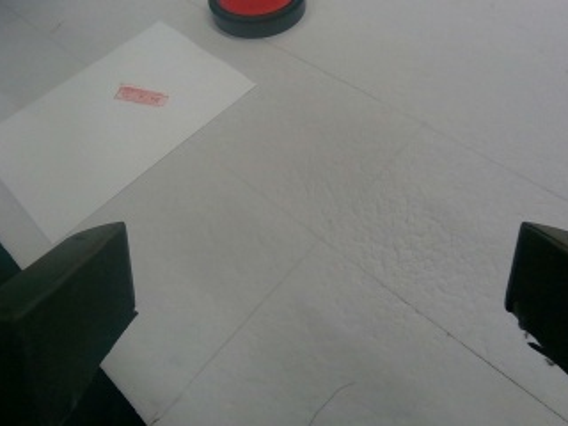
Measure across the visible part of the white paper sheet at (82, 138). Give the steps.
Real size ≈ 14.6 cm
Edges: (14, 192), (198, 47)
Size in pixels = √((198 - 14)² + (192 - 47)²) = 234 px
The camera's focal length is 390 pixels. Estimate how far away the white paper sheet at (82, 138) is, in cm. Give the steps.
Depth = focal length · real size / size in pixels = 390 · 14.6 / 234 = 24.3 cm
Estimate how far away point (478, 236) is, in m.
0.181
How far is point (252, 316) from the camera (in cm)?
17.2
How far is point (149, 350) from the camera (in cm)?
16.9
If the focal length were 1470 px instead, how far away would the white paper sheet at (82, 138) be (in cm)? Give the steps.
Depth = focal length · real size / size in pixels = 1470 · 14.6 / 234 = 91.7 cm
